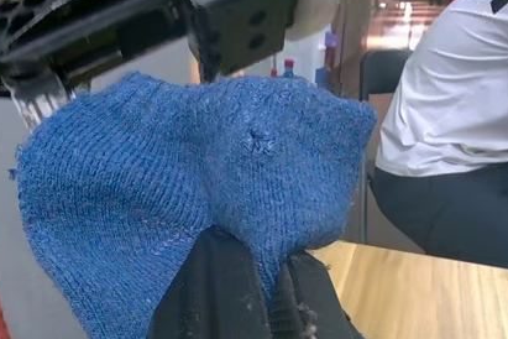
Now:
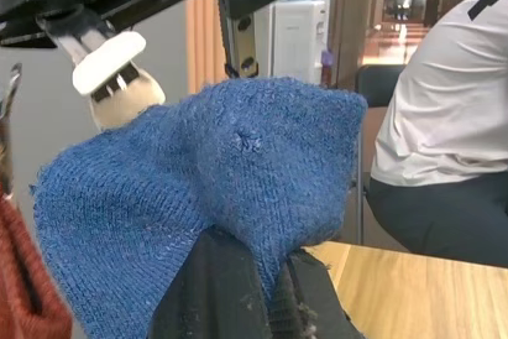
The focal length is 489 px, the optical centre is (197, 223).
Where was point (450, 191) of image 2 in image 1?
[455, 181]
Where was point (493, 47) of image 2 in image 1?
[503, 35]
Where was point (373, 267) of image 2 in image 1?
[379, 268]
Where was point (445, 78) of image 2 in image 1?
[453, 66]
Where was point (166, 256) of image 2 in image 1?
moved
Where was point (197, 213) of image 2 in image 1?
moved
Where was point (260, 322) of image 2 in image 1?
on the gripper
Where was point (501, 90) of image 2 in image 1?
out of view
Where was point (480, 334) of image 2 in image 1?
out of view
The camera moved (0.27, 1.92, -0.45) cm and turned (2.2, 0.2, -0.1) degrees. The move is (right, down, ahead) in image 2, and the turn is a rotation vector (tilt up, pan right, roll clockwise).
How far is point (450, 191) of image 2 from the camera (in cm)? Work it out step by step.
Same point in image 1: (455, 181)
Lens distortion: small
Corrected for the turn = (455, 181) rotated by (-2.2, -0.2, 0.1) degrees = (452, 200)
Disparity in y = 200 - 191 = 9 px, too small to triangulate
Estimated depth ≈ 91.0 cm
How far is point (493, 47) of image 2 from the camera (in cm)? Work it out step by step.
Same point in image 1: (503, 35)
Lens distortion: too large to triangulate
Estimated depth ≈ 85.1 cm
